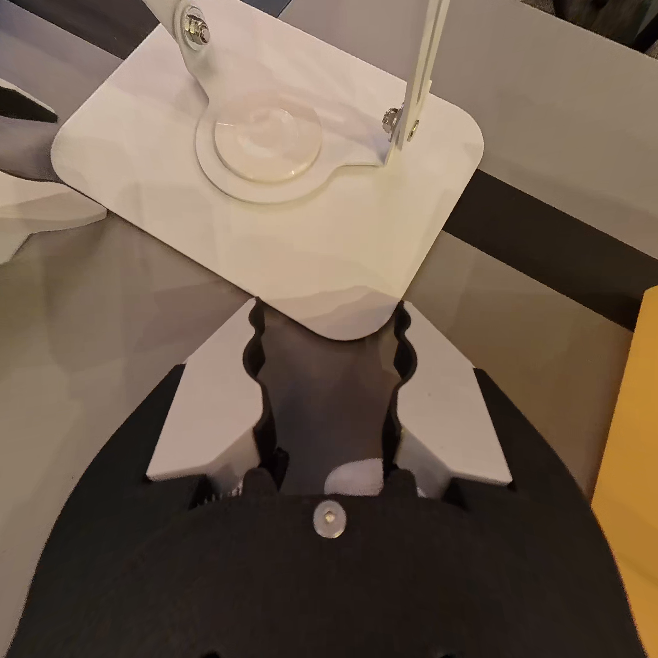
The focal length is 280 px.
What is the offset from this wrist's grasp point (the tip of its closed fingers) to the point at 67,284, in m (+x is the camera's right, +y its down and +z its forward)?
(-0.147, -0.010, 0.002)

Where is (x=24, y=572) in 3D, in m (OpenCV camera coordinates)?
(-0.141, 0.113, 0.128)

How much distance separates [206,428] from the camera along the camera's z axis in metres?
0.070

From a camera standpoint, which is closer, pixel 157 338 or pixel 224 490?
pixel 224 490

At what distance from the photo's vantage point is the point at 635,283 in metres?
0.156

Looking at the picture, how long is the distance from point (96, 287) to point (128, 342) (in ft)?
0.125

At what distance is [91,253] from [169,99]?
10.7 cm

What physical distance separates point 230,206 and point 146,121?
0.260ft

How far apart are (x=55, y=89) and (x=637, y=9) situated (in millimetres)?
2108

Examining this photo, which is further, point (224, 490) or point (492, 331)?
point (492, 331)

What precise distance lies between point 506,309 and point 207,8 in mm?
275

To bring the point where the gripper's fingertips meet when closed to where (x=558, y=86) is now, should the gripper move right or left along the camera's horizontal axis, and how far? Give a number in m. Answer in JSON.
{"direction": "right", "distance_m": 0.151}

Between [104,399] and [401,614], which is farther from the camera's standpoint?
[104,399]

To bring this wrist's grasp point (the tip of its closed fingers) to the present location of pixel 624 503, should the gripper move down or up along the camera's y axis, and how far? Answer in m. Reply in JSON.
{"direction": "down", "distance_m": 0.087}

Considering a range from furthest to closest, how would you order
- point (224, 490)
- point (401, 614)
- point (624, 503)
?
point (624, 503) → point (224, 490) → point (401, 614)

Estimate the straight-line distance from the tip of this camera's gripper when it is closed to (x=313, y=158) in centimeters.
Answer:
8.3

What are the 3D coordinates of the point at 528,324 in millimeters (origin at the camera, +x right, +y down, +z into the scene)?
(110, -3, 152)

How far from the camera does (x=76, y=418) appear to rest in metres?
0.141

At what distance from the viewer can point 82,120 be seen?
169mm

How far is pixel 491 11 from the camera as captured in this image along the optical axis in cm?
19.3

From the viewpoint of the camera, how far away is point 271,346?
149 millimetres

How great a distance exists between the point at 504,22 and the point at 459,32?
3.4 cm

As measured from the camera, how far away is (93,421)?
0.141 m

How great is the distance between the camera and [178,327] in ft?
0.495

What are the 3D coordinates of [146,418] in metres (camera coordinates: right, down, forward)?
(-0.048, 0.023, 0.072)

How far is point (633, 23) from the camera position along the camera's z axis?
1135 millimetres

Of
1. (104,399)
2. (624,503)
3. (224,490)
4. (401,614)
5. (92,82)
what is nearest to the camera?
(401,614)
